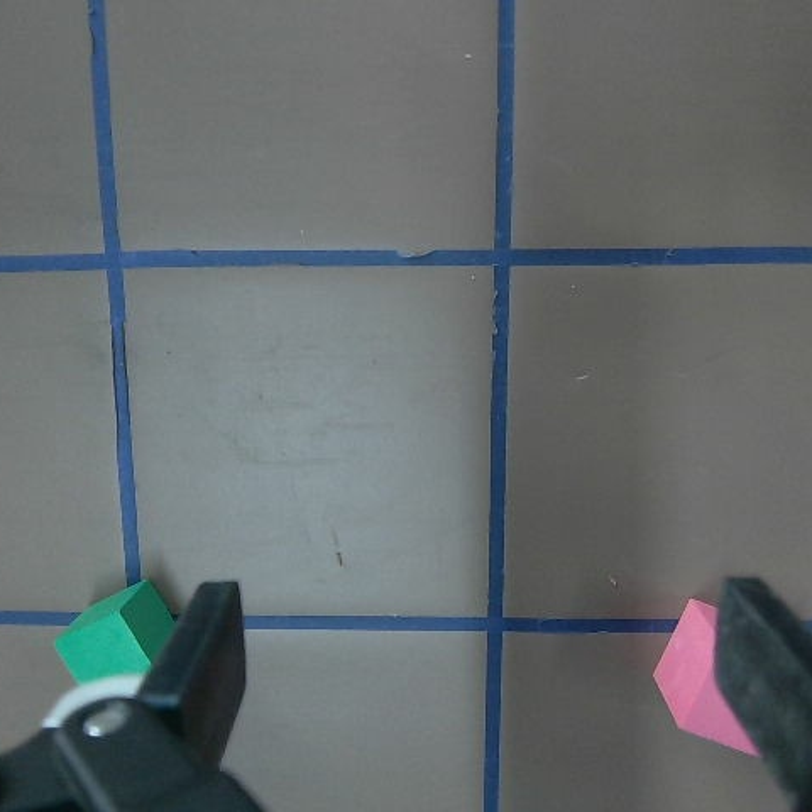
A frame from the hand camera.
how far in front of the tool tip is the green cube located at (115, 638), along the approach
Use a full sentence.
Measured along the approach axis, the fingertips are short of the green cube located at (115, 638) by 28.6 cm.

How far left or right of the fingertips is the green cube located at (115, 638)? Use a full sentence.
To be in line with the green cube located at (115, 638), the fingertips should slide 20.3 cm to the left.

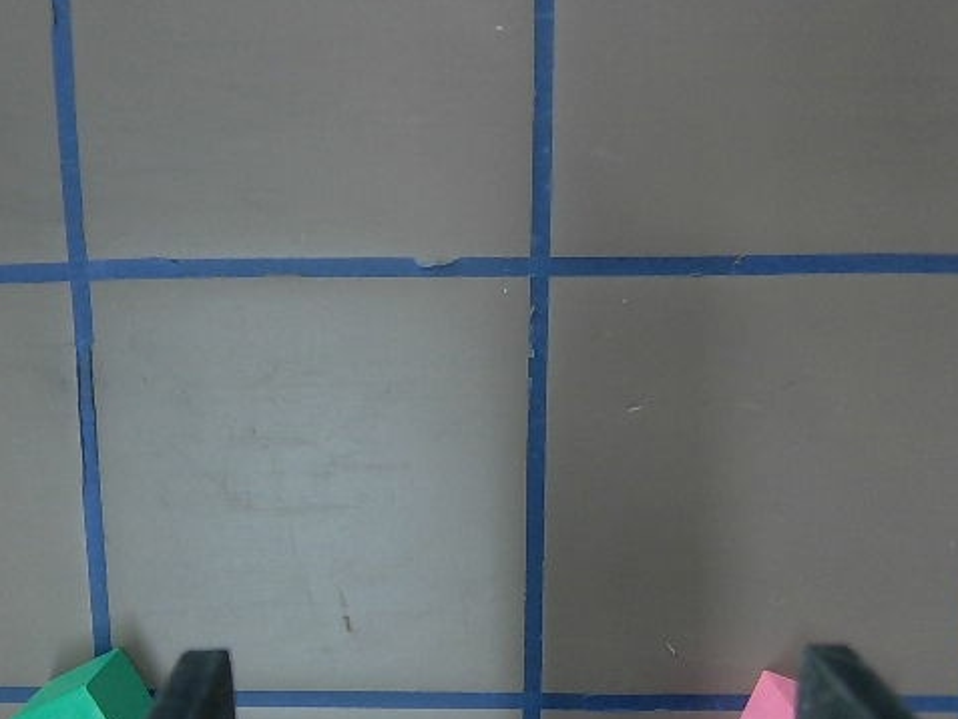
how far in front of the tool tip is the green cube located at (89, 713), along the approach
Use a full sentence.
Measured along the approach axis, the fingertips are short of the green cube located at (89, 713) by 28.6 cm.

How far left or right of the fingertips is the green cube located at (89, 713)? Use a full sentence.
To be in line with the green cube located at (89, 713), the fingertips should slide 19.9 cm to the left.

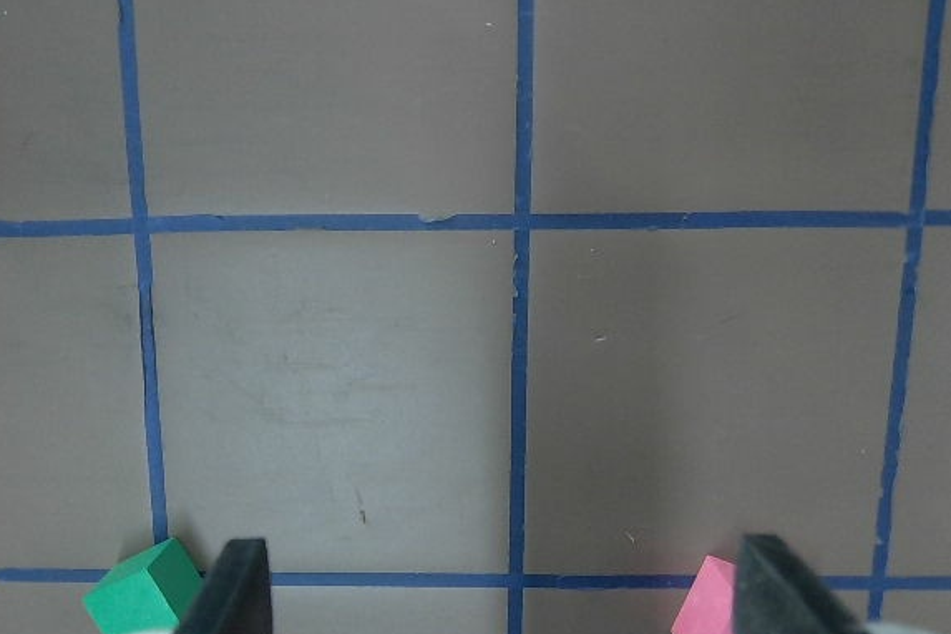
how far in front of the tool tip is the green cube located at (150, 591), along the approach
Use a full sentence.
Measured along the approach axis, the fingertips are short of the green cube located at (150, 591) by 28.6 cm.

How far left or right of the fingertips is the green cube located at (150, 591)? Use a full sentence.
To be in line with the green cube located at (150, 591), the fingertips should slide 19.9 cm to the left.

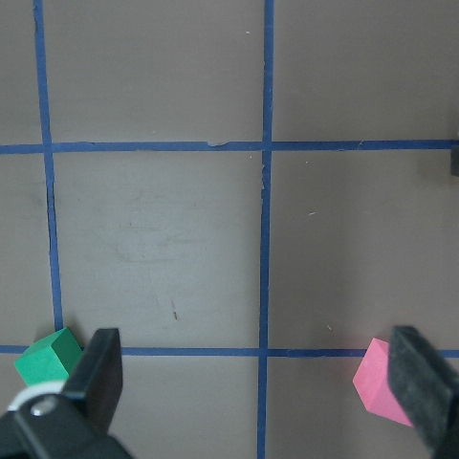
how far in front of the tool tip is the green cube located at (49, 360), along the approach
Use a full sentence.
Measured along the approach axis, the fingertips are short of the green cube located at (49, 360) by 28.7 cm.

How far left or right of the fingertips is the green cube located at (49, 360)? Use a full sentence.
To be in line with the green cube located at (49, 360), the fingertips should slide 20.3 cm to the left.

